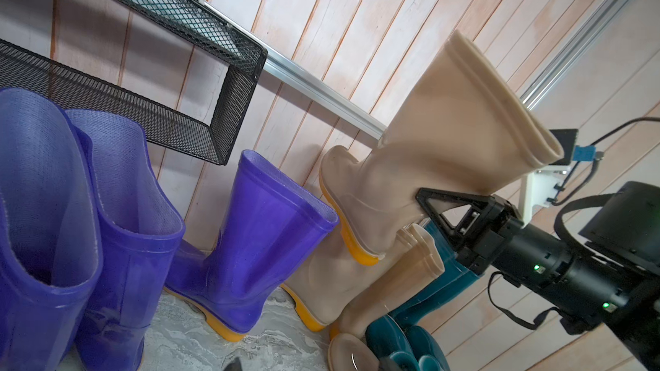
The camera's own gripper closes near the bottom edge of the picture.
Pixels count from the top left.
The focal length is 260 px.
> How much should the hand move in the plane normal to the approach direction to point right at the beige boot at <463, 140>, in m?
0.153 m to the right / 0.043 m up.
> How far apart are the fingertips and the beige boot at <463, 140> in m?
Approx. 0.256 m.
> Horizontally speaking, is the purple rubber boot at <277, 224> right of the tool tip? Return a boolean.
False
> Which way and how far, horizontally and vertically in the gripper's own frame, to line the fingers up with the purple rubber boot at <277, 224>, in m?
0.042 m to the left / 0.060 m down.
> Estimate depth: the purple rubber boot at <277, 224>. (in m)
Approx. 0.328 m.
